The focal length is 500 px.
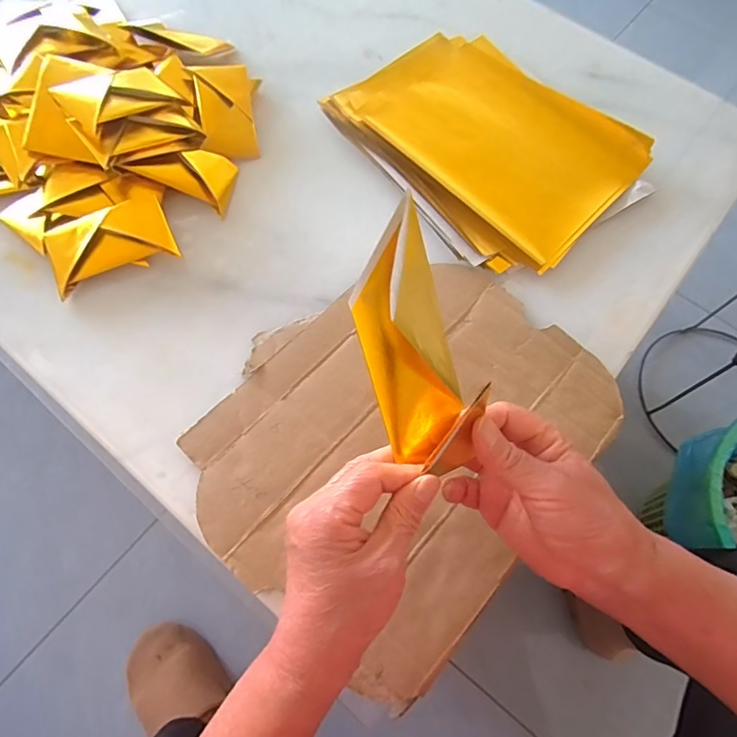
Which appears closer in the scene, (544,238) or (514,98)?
(544,238)

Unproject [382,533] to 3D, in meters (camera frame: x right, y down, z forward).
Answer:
(0.007, 0.088, 0.266)

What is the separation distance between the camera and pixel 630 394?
0.896m

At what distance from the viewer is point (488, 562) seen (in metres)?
0.353

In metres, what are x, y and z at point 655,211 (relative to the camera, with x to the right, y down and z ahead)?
(0.285, -0.157, 0.495)

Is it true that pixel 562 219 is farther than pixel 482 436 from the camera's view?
Yes

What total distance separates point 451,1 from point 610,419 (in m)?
0.565

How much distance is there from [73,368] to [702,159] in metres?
0.642

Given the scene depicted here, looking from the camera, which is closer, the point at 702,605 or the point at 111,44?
the point at 702,605

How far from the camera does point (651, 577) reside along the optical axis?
27.0 cm

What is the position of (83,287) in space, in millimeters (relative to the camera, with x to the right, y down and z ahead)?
(-247, -70, 430)

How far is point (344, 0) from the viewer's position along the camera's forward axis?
626mm

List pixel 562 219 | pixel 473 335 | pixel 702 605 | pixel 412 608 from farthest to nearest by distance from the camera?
pixel 562 219 > pixel 473 335 > pixel 412 608 > pixel 702 605

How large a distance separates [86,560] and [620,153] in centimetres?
87.4

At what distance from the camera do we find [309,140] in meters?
0.505

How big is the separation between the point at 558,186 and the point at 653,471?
59.7cm

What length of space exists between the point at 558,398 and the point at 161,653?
61.2cm

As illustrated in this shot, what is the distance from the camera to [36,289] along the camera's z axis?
431mm

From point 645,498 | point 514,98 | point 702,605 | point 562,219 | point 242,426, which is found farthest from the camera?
point 645,498

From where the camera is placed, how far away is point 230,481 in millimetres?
366

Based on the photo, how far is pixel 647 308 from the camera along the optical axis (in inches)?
17.85

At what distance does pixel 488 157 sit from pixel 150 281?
1.169 ft

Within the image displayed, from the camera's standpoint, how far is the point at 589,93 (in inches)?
23.15
